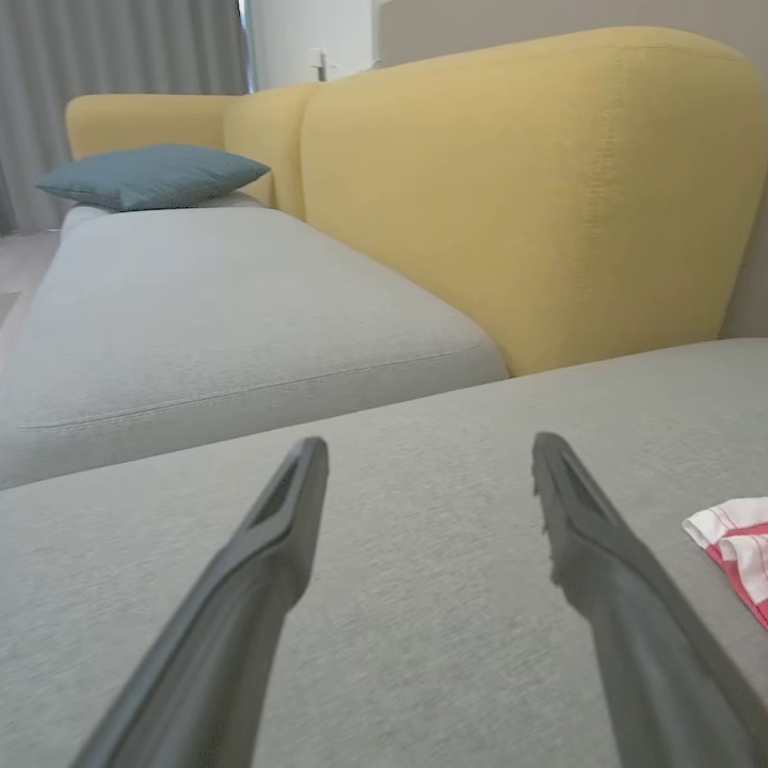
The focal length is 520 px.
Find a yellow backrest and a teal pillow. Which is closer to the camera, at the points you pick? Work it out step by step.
Yellow backrest: at (538, 169), depth: about 59.3 cm
Teal pillow: at (154, 177), depth: about 137.0 cm
Comparison: 59.3 < 137.0
Closer to the camera: yellow backrest
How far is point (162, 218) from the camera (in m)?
1.194
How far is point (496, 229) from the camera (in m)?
0.678
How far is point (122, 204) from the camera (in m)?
1.317
